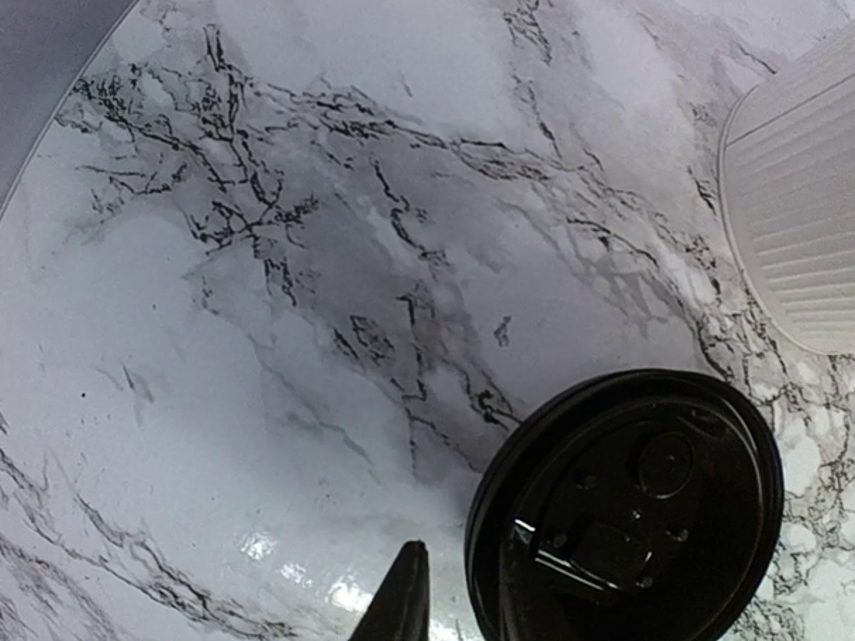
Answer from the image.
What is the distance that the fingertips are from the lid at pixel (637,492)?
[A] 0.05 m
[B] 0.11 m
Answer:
[A] 0.05 m
